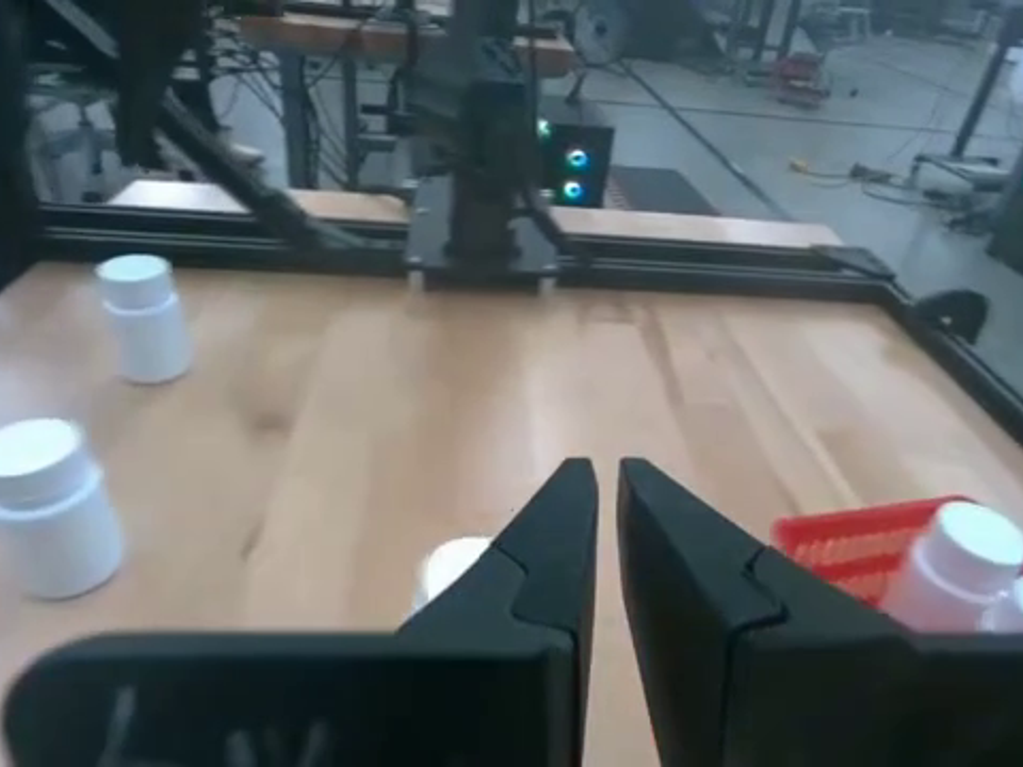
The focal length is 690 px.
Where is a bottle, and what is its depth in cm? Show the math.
Location: (143, 307)
Opposite edges: (130, 256), (161, 382)
Size in the image = sqrt((161 - 130)**2 + (382 - 256)**2) = 130 px
Actual size ~ 7.8 cm
Distance = focal length * actual size / size in the image = 690 * 7.8 / 130 = 41.4 cm
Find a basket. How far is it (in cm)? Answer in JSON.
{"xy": [849, 544], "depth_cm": 31.5}
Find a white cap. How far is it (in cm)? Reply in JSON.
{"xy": [33, 465], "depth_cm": 26.3}
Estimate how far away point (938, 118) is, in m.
4.348
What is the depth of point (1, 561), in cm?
30.8
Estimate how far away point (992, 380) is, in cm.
50.8
